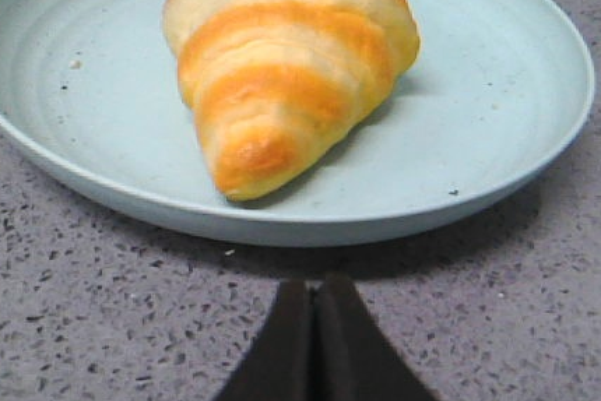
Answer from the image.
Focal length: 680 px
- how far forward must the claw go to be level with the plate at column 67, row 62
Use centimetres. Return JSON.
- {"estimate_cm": 13.2}
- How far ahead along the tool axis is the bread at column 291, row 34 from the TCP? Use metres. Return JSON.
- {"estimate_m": 0.095}
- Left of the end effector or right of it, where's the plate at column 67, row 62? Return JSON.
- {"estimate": "left"}
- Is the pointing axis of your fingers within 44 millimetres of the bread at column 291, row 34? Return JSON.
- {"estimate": true}
